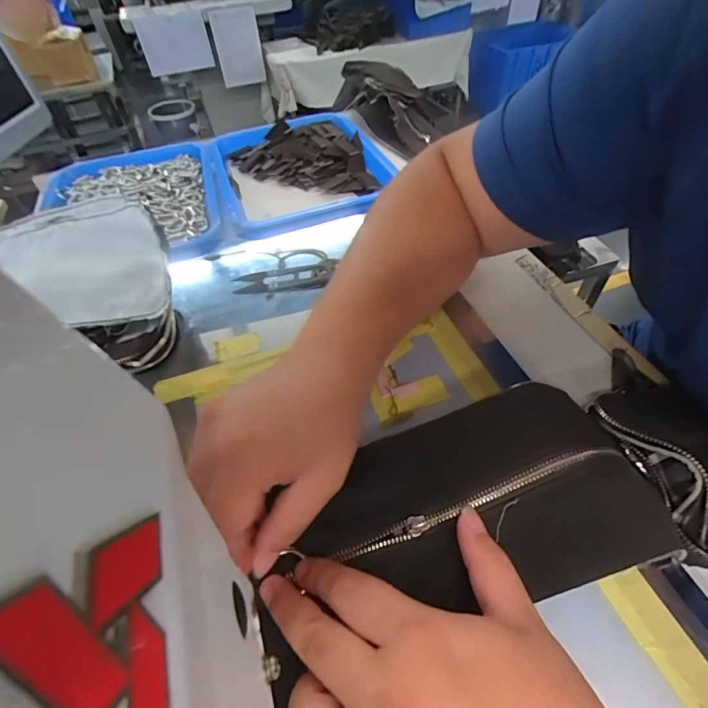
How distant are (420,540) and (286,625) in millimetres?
89

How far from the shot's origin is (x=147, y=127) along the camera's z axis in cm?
230.2

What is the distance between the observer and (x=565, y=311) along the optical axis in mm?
391

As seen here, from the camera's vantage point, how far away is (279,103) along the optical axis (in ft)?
6.323

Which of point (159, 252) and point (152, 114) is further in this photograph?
point (152, 114)

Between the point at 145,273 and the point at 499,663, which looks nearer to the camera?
the point at 499,663

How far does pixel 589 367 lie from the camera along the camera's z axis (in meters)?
0.345

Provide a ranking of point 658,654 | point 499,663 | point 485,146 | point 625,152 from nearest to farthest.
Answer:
point 499,663 < point 658,654 < point 625,152 < point 485,146

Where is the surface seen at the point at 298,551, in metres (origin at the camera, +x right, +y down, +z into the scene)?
(-0.033, 0.118, 0.243)

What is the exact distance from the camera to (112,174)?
0.581m

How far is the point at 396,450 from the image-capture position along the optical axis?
0.277m

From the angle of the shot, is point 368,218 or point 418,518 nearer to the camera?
point 418,518

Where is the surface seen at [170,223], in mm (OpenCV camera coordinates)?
(-235, -168, 520)

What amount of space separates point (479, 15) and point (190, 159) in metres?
2.285

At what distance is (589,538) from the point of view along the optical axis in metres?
0.221

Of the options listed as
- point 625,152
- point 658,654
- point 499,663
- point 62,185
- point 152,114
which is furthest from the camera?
point 152,114

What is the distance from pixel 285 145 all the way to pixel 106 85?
167.5cm

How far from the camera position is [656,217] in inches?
9.97

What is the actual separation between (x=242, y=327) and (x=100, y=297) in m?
0.114

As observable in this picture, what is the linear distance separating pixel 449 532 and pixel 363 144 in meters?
0.543

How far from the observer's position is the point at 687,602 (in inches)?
8.67

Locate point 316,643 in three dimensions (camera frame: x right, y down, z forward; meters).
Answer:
(-0.017, 0.130, 0.183)

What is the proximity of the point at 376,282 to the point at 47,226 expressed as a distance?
281 mm
